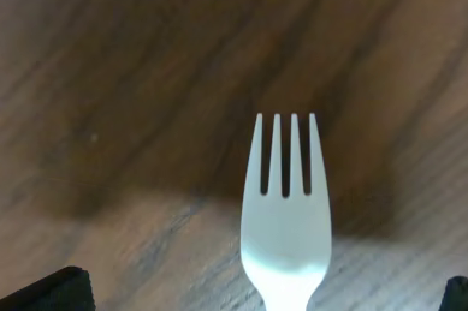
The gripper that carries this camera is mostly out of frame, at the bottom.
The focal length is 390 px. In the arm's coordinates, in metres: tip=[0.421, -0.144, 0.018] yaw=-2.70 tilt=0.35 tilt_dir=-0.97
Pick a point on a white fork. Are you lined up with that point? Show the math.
White fork: pixel (284, 222)
Spot straight below the gripper: (266, 278)
Offset right in the picture ≈ 0.005 m
Offset up in the picture ≈ 0.017 m
Picture right, in the arm's axes = (cos(yaw), sin(yaw)) = (cos(-2.70), sin(-2.70)) = (-0.904, -0.427)
Picture up, in the arm's axes = (-sin(yaw), cos(yaw)) = (0.427, -0.904)
Move = offset right × picture right + offset up × picture up = 0.005 × (-0.904, -0.427) + 0.017 × (0.427, -0.904) = (0.003, -0.018) m
Goal = tip + move = (0.421, -0.144) + (0.003, -0.018) = (0.424, -0.162) m
Distance to move = √(0.003² + (-0.018)²) = 0.018 m
Lined up (within 0.02 m)? 0.018 < 0.02, so yes
